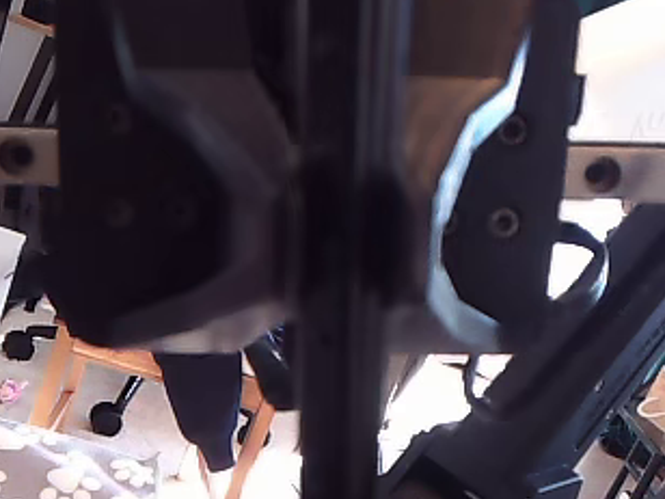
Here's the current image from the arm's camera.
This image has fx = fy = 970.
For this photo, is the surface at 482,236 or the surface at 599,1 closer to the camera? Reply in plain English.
Comparing how far the surface at 482,236 and the surface at 599,1 are from the camera, the nearer is the surface at 482,236.
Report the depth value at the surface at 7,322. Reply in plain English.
The camera's distance to the surface at 7,322 comes out to 256.4 cm.
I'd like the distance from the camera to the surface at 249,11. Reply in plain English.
The distance from the camera to the surface at 249,11 is 15.2 cm.
